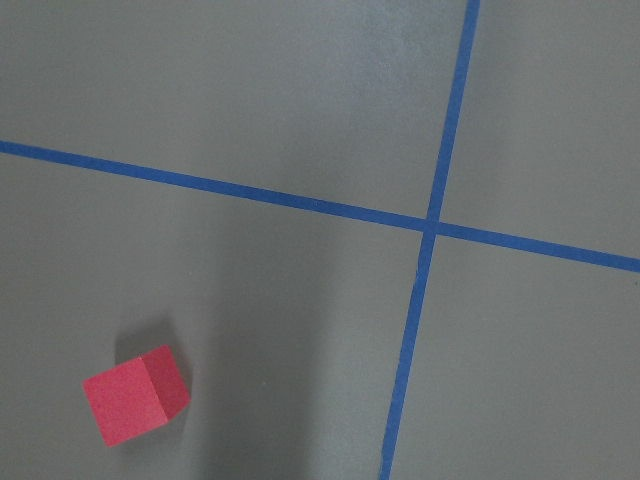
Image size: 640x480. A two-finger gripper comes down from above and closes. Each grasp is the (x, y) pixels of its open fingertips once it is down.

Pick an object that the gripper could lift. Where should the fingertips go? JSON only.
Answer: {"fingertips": [[128, 348], [149, 434]]}

